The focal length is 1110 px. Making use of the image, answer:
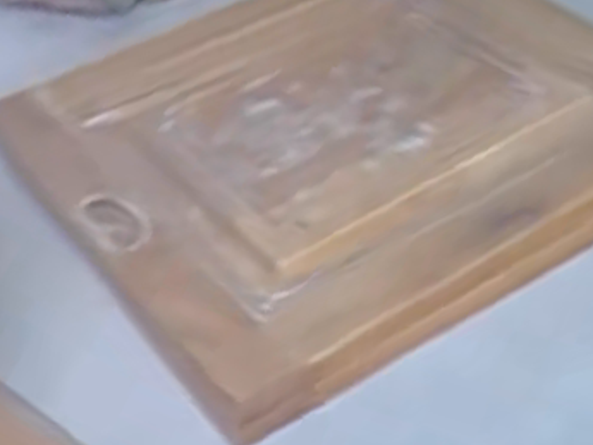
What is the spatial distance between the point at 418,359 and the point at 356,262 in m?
0.062

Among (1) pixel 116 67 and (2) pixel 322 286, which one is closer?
(2) pixel 322 286

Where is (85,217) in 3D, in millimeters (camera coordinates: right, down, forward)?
(-119, -3, 629)

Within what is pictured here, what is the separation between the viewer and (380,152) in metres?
0.661

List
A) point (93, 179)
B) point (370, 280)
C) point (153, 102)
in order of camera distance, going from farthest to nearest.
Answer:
point (153, 102)
point (93, 179)
point (370, 280)

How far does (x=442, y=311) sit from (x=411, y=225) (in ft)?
0.178

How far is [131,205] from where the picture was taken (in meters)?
0.636

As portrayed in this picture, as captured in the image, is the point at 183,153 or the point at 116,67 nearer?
the point at 183,153

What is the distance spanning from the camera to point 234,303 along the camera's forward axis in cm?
57.2

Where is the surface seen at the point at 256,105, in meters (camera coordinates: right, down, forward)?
(-0.025, -0.075, 0.709)

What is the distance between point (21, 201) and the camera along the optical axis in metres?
0.850

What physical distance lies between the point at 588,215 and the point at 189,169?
235mm

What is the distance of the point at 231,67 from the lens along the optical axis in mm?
759

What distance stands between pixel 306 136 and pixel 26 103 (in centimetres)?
17.5

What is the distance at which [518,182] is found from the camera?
2.048ft

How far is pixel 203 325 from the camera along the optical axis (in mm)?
555

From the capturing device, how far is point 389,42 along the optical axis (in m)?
0.757

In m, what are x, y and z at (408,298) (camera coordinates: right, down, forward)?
(0.058, 0.039, 0.574)

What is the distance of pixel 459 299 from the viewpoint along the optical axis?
0.580m

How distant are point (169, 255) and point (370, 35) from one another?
250 mm

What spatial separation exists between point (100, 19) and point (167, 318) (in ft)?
1.238

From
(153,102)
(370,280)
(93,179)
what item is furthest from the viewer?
(153,102)

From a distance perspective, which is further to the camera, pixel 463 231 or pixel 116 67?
pixel 116 67
